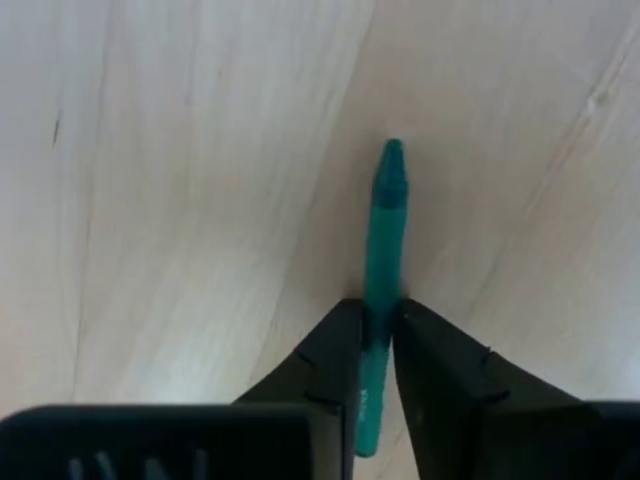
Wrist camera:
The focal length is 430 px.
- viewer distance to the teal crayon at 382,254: 0.09 m
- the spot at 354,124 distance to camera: 0.08 m
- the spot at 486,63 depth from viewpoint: 0.08 m
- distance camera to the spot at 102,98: 0.08 m
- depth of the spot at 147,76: 0.08 m
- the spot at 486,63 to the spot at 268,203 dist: 0.05 m
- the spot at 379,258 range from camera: 0.09 m
